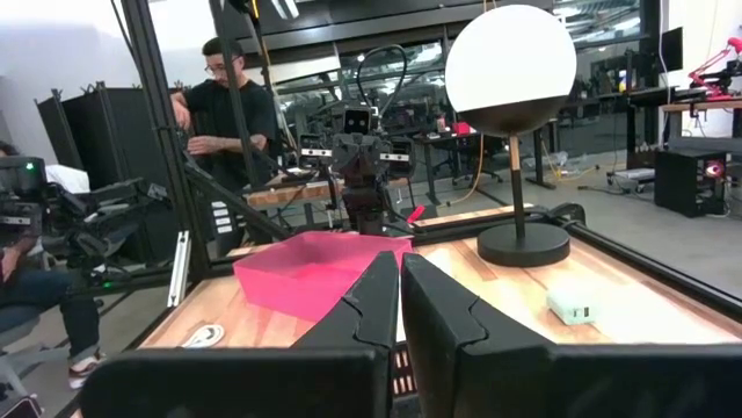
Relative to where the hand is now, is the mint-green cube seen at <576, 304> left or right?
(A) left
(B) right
(B) right
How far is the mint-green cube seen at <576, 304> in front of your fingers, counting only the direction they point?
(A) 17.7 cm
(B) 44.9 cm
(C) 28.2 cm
(C) 28.2 cm
